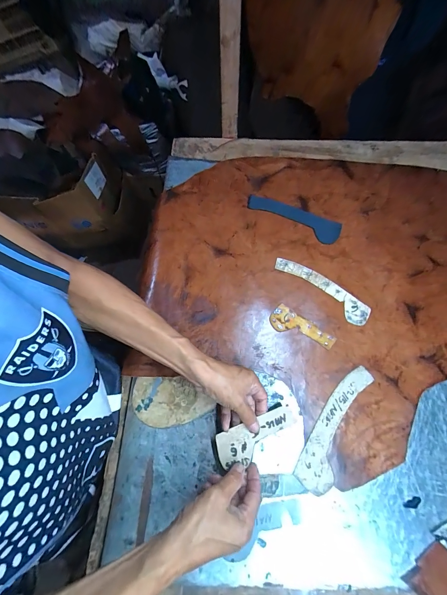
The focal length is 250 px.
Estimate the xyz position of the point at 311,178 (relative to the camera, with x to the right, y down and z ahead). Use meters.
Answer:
(0.204, -0.278, 0.593)

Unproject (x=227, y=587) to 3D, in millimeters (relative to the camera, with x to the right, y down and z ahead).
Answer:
(6, 387, 340)

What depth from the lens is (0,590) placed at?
0.703ft

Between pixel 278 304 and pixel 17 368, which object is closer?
pixel 17 368

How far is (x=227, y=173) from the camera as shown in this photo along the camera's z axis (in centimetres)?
59.5

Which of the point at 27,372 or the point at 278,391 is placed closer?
the point at 27,372

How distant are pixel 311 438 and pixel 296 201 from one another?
0.470 metres

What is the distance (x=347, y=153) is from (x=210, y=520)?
2.460ft

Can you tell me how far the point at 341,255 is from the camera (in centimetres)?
52.3

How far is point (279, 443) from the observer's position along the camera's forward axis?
0.406 metres

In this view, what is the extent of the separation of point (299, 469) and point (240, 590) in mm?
166

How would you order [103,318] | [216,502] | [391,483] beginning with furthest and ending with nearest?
1. [391,483]
2. [103,318]
3. [216,502]

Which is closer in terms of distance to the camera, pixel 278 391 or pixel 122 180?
pixel 278 391

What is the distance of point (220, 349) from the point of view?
45.6 centimetres

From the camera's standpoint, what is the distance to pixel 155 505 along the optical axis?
0.366 meters

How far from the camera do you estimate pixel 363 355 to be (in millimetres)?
454

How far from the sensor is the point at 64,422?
0.274m

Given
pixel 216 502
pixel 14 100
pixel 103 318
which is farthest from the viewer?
pixel 14 100

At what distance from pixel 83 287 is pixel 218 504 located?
308 mm

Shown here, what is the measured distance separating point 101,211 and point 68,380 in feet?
3.899

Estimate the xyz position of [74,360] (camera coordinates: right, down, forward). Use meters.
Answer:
(-0.153, 0.065, 0.262)

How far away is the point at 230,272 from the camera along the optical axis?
511 mm

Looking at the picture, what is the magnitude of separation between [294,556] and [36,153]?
1.851 metres
